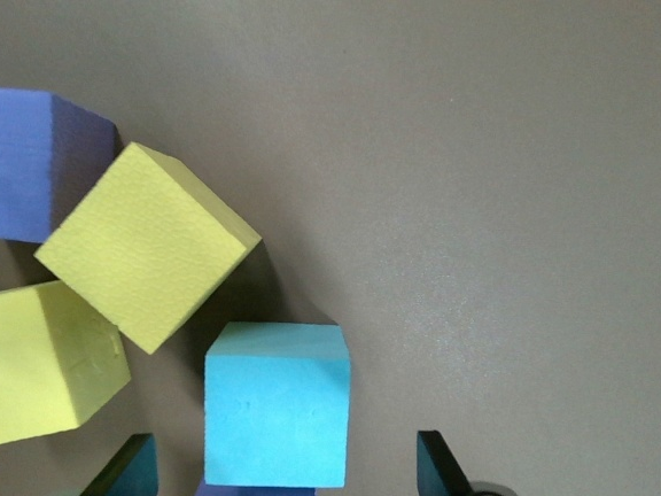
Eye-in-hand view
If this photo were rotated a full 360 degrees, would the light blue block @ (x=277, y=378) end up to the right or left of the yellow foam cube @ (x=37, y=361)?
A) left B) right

B) right

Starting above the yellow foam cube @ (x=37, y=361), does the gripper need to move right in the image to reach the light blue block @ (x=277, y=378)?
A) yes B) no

A) yes

